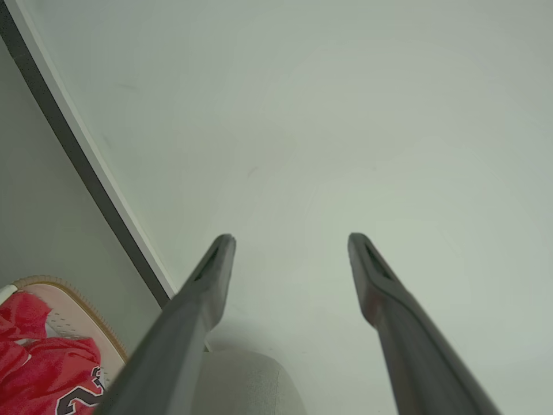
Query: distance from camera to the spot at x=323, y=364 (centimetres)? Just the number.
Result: 86.3
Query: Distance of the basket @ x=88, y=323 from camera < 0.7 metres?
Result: yes
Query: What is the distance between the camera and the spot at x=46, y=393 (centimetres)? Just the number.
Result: 33.6
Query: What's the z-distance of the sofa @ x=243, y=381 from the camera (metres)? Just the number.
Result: 0.630
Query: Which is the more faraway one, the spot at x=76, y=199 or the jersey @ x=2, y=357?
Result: spot at x=76, y=199
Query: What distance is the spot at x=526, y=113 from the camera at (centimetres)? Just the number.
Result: 49.2
